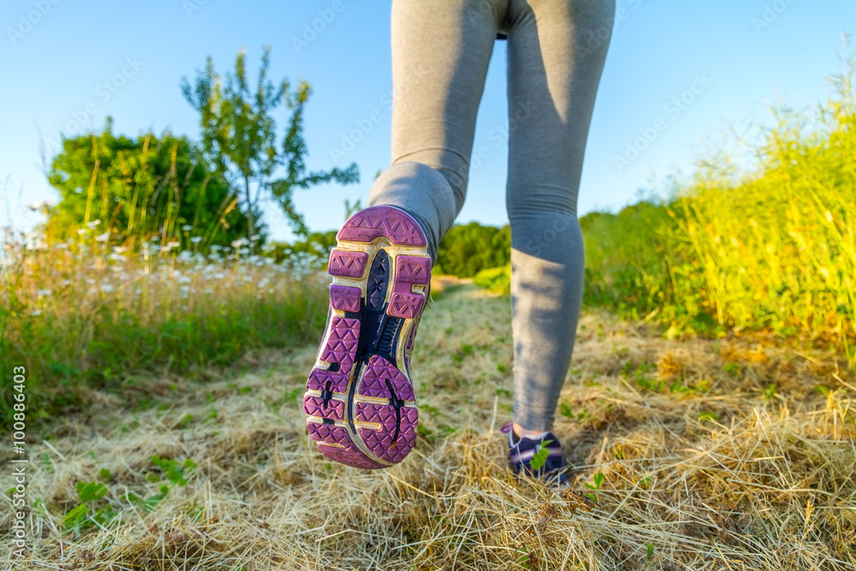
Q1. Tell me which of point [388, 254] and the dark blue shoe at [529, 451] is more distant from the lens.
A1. The dark blue shoe at [529, 451]

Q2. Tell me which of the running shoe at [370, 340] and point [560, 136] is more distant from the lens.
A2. Point [560, 136]

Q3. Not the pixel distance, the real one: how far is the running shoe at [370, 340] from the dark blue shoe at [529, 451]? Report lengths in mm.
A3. 324 millimeters

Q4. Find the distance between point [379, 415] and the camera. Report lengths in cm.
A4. 55.1 centimeters

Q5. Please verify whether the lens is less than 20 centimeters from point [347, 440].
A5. Nope

